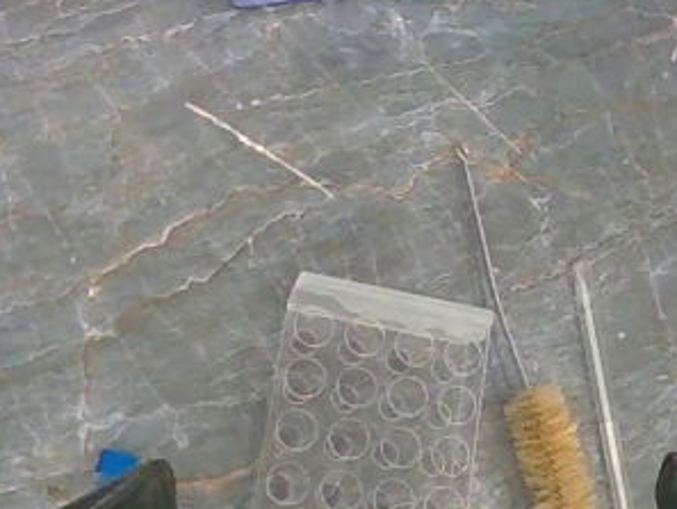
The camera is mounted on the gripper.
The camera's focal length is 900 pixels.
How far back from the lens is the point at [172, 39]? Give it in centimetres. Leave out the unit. 38.9
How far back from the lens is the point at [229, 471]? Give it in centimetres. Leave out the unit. 33.5
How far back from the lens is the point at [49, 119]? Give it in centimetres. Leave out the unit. 36.8
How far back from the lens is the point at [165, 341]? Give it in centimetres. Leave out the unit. 34.7
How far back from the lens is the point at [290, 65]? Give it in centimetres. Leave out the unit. 39.5
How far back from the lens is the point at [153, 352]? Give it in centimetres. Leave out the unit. 34.5
